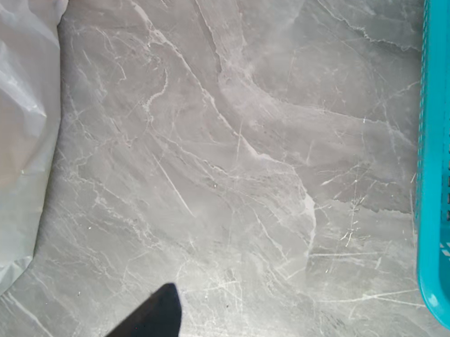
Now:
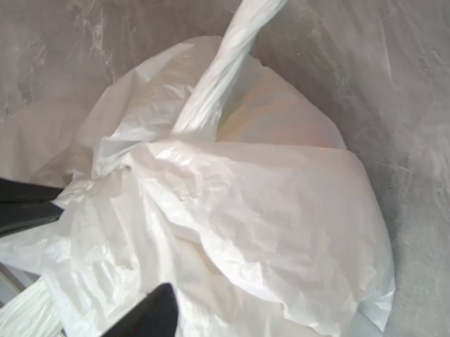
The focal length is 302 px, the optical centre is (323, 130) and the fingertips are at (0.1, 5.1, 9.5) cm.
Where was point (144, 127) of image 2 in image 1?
out of view
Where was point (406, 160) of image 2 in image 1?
[230, 273]
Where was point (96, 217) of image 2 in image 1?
out of view
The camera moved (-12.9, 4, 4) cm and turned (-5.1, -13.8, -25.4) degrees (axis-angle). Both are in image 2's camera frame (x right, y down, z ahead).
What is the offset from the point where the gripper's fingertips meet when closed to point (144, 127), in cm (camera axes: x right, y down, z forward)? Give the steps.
In image 1: out of view, so can't triangulate
Estimated depth ≈ 16.1 cm
Right of the camera = (x − centre x) × depth / focal length = (144 − 323) × 16.1 / 302 = -9.5 cm
Down from the camera = (y − centre y) × depth / focal length = (127 − 130) × 16.1 / 302 = -0.2 cm
From the fingertips = (right, down, depth) − fingertips = (-9.5, -0.2, 16.1) − (0.1, 5.1, 9.5) = (-9.6, -5.3, 6.6) cm
Would the fingertips close on that exact spot? no
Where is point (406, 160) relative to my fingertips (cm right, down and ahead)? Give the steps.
In image 1: (230, 273)
Lens distortion: small
Corrected for the turn = (230, 273) rotated by (5.1, 13.8, 25.4) degrees = (264, 201)
Shift in x = 264 − 406 = -142 px
Pixels from centre = 264 − 323 = -59 px
Depth = (focal length × move right − pixels from centre × move ahead) / shift = (302 × (-12.9) − (-59) × 4) / (-142) = (-3895.8 − (-236)) / (-142) = -3659.8 / (-142) = 25.8 cm
Right of the camera ≈ 7.1 cm
Down from the camera ≈ 2.4 cm
From the fingertips = (right, down, depth) − fingertips = (7.1, 2.4, 25.8) − (0.1, 5.1, 9.5) = (7.0, -2.7, 16.3) cm
Would the fingertips close on that exact spot? no
